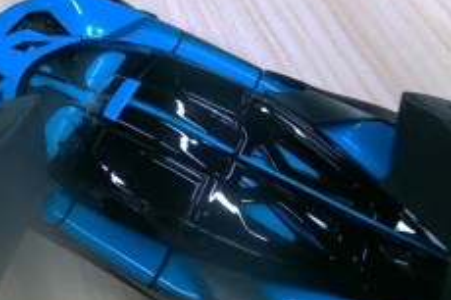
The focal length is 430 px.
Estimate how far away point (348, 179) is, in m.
0.09
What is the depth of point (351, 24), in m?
0.15
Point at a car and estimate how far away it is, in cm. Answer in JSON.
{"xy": [216, 197], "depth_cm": 8.6}
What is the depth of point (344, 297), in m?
0.08
